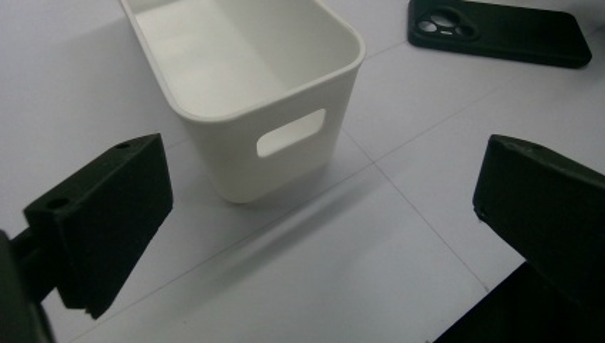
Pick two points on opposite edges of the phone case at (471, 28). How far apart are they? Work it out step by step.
Actual span ≈ 16.9 cm
Opposite edges: (408, 21), (585, 42)
Span in pixels = sqrt((585 - 408)^2 + (42 - 21)^2) = 178 px
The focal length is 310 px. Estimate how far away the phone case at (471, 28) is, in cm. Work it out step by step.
Distance from the camera = focal length * actual span / span in pixels = 310 * 16.9 / 178 = 29.4 cm
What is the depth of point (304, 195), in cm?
21.4
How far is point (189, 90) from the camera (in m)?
0.260
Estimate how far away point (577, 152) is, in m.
0.239
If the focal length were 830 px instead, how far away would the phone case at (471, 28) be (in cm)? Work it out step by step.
Distance from the camera = focal length * actual span / span in pixels = 830 * 16.9 / 178 = 78.8 cm
